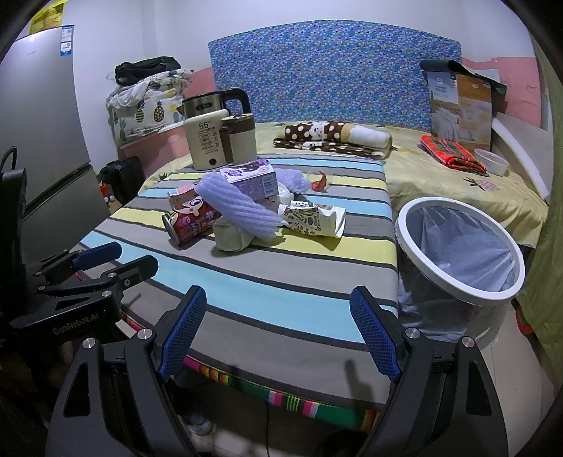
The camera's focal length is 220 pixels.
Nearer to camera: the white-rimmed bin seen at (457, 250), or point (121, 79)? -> the white-rimmed bin seen at (457, 250)
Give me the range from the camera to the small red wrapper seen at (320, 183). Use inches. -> 14.7 inches
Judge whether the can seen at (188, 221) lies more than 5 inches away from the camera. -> yes
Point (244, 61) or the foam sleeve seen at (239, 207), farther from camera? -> point (244, 61)
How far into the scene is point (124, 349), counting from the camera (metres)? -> 0.060 metres
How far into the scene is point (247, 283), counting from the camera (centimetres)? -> 22.5 centimetres
